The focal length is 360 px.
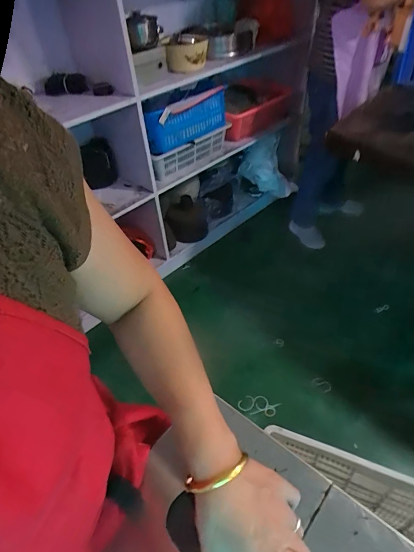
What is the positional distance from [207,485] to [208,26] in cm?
210.1

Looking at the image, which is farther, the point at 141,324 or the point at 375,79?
the point at 375,79

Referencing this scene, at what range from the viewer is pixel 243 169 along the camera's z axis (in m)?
2.223

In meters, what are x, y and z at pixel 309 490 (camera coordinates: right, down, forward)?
(0.123, 0.257, 0.428)

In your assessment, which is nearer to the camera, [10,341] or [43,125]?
[10,341]

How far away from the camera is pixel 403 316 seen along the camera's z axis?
1.814 m

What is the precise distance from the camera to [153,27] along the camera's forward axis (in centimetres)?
138.0

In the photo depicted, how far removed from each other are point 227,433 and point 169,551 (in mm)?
220

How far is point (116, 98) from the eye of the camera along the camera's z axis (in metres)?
1.360

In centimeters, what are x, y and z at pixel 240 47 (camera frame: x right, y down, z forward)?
(15.1, -104.4, 163.0)

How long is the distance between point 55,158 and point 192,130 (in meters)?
1.559

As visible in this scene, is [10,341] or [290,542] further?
[290,542]

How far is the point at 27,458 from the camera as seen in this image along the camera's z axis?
0.187m

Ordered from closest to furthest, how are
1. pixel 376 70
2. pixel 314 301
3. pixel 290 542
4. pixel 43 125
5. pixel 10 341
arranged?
pixel 10 341 → pixel 43 125 → pixel 290 542 → pixel 376 70 → pixel 314 301

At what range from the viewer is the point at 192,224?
202.5cm

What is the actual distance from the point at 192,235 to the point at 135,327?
1.683 meters

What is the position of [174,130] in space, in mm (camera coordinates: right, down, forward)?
(-147, -670, 1643)

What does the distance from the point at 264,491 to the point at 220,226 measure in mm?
1882

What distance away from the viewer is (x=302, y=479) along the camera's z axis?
0.437 metres

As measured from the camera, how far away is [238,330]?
1594 mm

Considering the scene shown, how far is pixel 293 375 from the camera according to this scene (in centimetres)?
143.0

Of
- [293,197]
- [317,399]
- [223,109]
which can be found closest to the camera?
[317,399]

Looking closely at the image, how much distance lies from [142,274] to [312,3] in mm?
2254
